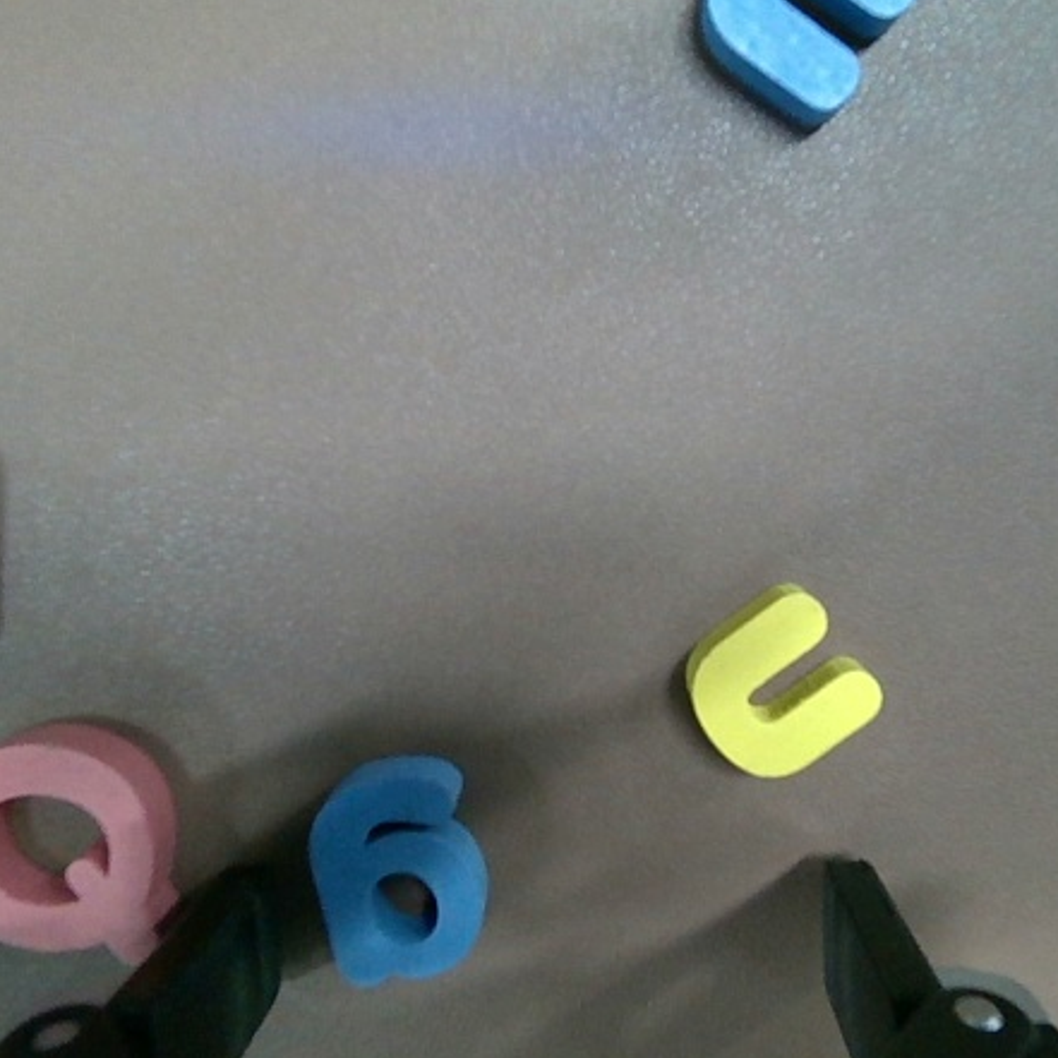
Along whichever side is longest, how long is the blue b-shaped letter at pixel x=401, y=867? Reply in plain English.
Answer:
Somewhere around 1.3 inches.
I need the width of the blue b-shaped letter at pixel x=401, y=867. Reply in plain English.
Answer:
Close to 1.0 inches.
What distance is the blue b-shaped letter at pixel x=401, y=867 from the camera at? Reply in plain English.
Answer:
Estimated at 5.4 inches.
